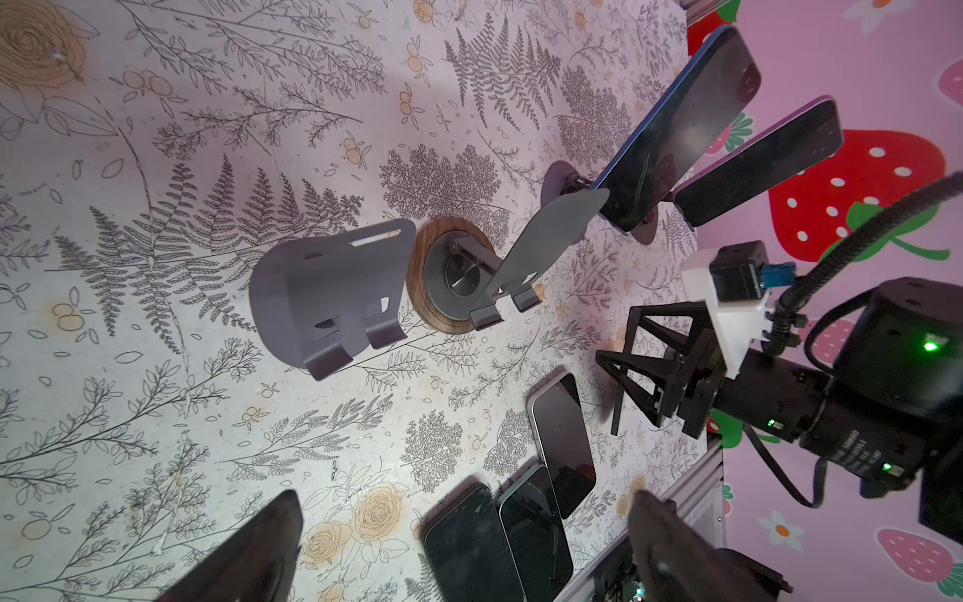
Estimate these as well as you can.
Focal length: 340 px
Figure out the distance from the fingertips to the bare grey phone stand located at <326, 283>. 0.102 meters
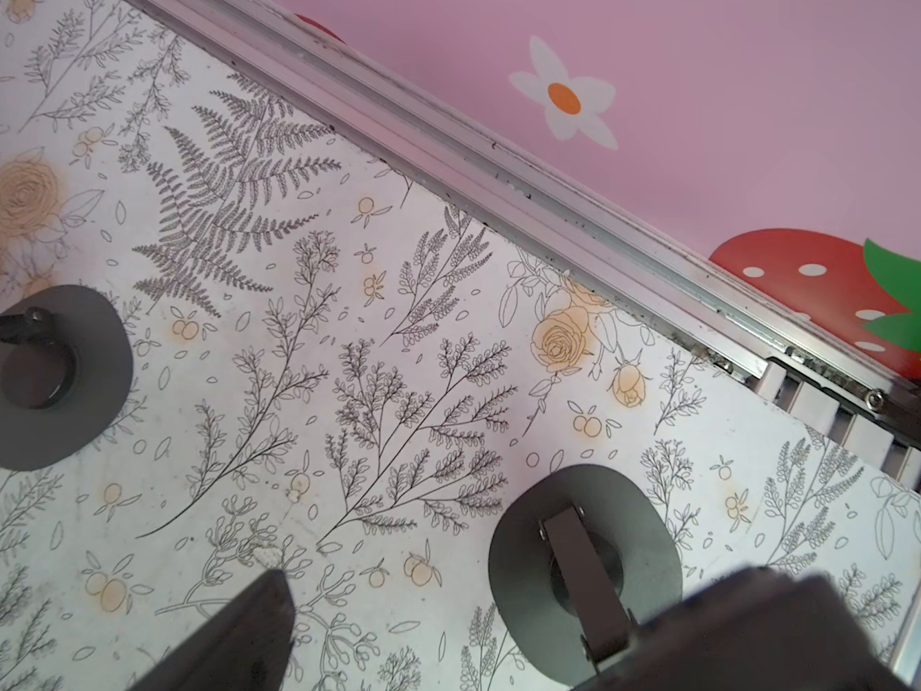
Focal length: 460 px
Figure out the distance from the fingertips to the grey round-based phone stand located at <23, 439>. 0.272 meters
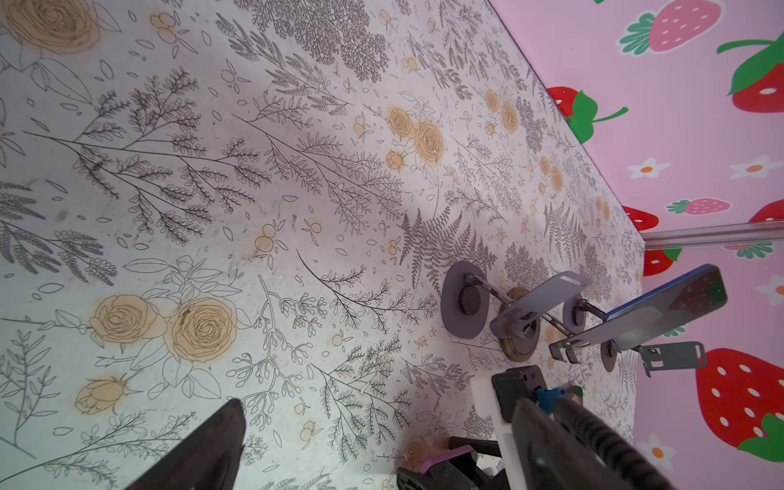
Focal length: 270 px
Figure out the distance from the fingertips to the grey round-based phone stand located at <464, 298>. 0.241 meters
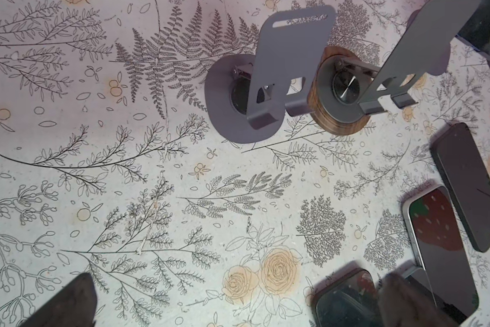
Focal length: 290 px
Figure out the distance from the fingertips to the dark phone located at <444, 280>. 0.355 meters
